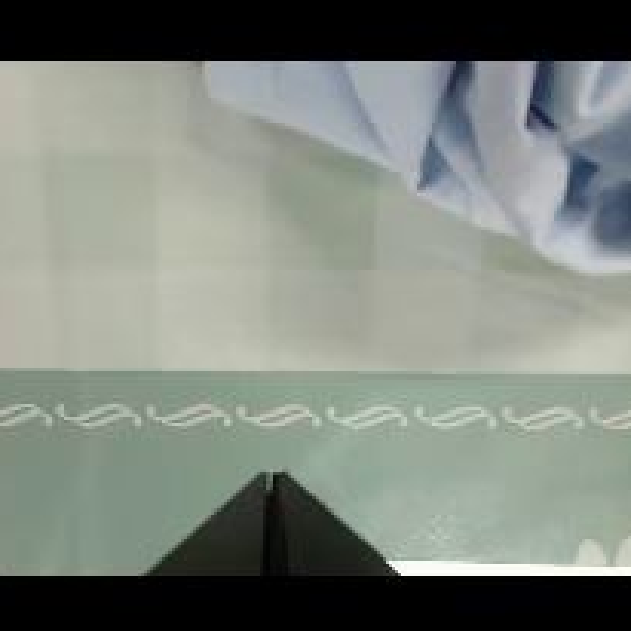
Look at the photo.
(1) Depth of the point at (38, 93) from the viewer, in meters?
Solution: Roughly 0.255 meters.
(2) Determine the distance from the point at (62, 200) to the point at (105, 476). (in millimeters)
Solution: ~119 millimeters
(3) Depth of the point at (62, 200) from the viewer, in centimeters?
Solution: Approximately 26.6 centimeters.
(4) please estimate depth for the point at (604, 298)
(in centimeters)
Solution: Its depth is about 29.9 centimeters.
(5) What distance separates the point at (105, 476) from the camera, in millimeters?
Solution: The depth is 299 millimeters.
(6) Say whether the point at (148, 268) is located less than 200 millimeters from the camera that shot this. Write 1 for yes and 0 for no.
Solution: 0
